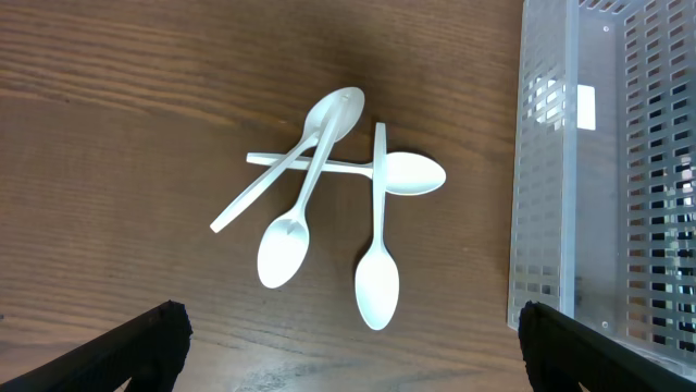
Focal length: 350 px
Moving sideways at a steady speed, the white container at 603,248 would exit the picture slowest by heading which way, right or left? Answer in JSON.
Answer: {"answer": "left"}
Assuming grippers parked at each side edge of the image and the closer one picks things up, will the right gripper pick up the white container at 603,248? Answer in JSON.
Answer: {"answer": "yes"}
Trimming the picture strip by strip from its bottom, does the white spoon at 375,272 survive longer than the white utensil at 315,123? Answer in JSON.
Answer: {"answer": "no"}
